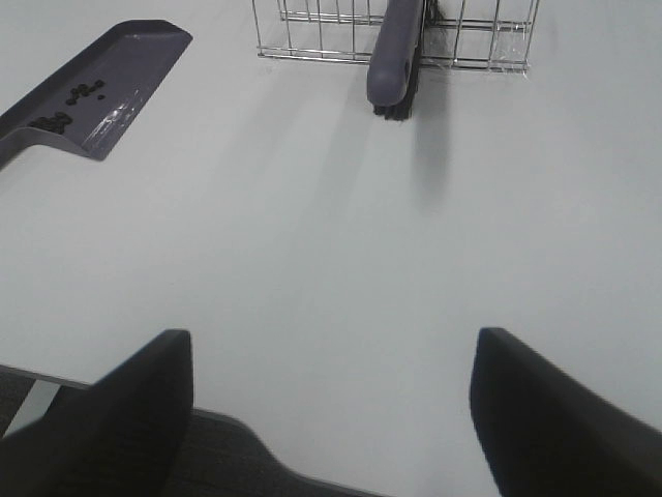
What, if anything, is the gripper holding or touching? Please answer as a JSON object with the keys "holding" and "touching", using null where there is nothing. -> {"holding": null, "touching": null}
Quick one: the brush seen at (398, 53) nearer the lens than point (53, 415)? -> No.
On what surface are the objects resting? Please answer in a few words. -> A plain white tabletop
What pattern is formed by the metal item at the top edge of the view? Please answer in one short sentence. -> Its thin wires cross to form an open grid.
Please give distance of the brush seen at (398, 53) from point (168, 28). -> 39.5 cm.
